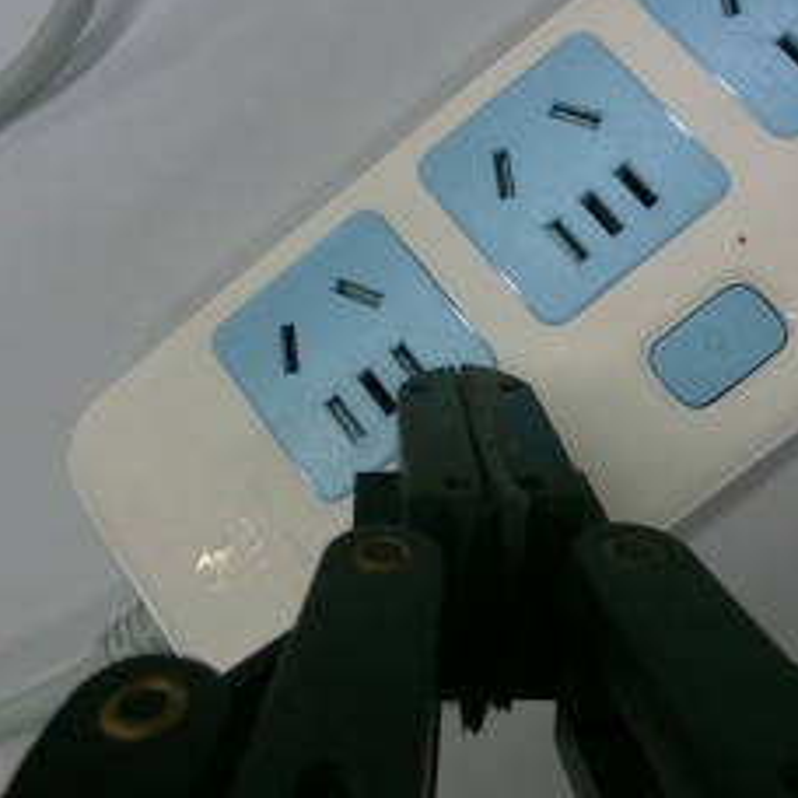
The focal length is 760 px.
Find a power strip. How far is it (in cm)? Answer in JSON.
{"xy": [782, 141], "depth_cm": 10.8}
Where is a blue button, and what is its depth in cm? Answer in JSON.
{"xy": [722, 344], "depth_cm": 10.6}
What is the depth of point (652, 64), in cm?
11.3
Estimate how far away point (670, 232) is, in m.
0.110
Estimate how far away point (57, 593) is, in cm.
15.5
